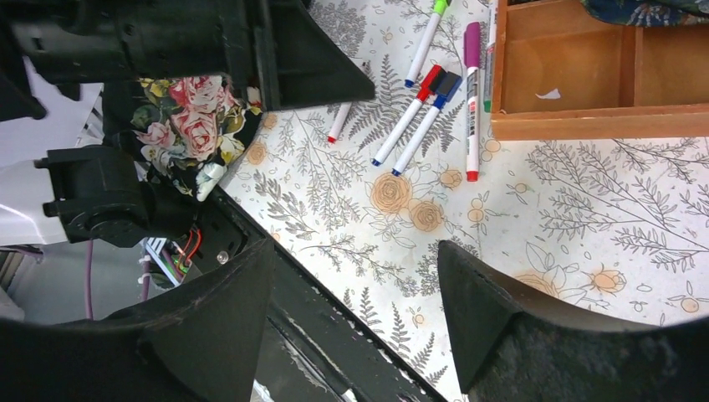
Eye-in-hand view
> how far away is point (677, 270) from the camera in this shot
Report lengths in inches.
Roughly 9.7 in from the viewpoint.
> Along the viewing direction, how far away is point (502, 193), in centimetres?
I'd estimate 30.1 cm.
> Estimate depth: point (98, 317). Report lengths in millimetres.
It's about 512 mm away.
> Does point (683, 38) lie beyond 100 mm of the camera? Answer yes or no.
Yes.
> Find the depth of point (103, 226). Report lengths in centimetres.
I'd estimate 33.0 cm.
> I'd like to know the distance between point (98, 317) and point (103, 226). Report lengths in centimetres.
Looks like 26.7 cm.
